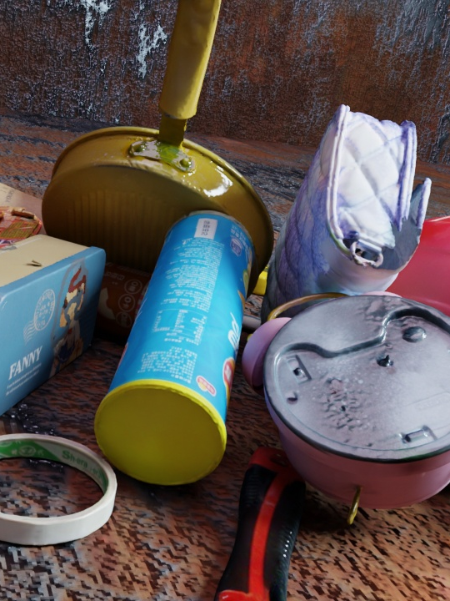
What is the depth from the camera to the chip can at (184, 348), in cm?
49.0
